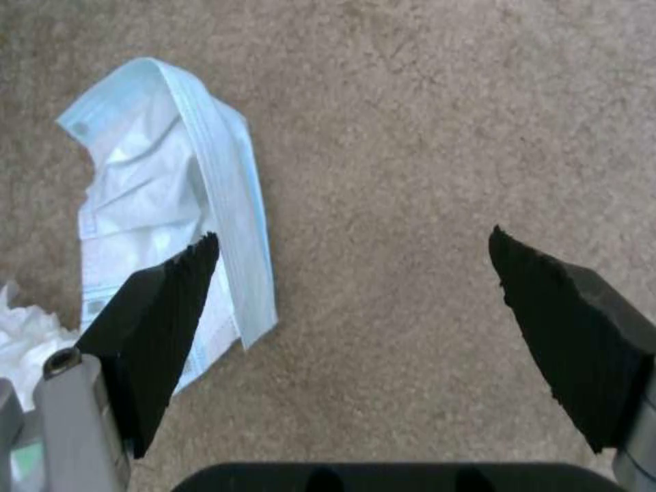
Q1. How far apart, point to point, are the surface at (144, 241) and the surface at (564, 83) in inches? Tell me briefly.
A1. Somewhere around 9 in.

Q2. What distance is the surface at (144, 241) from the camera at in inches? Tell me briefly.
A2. Roughly 6 in.

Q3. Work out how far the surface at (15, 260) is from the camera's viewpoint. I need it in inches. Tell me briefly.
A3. About 7 in from the camera.

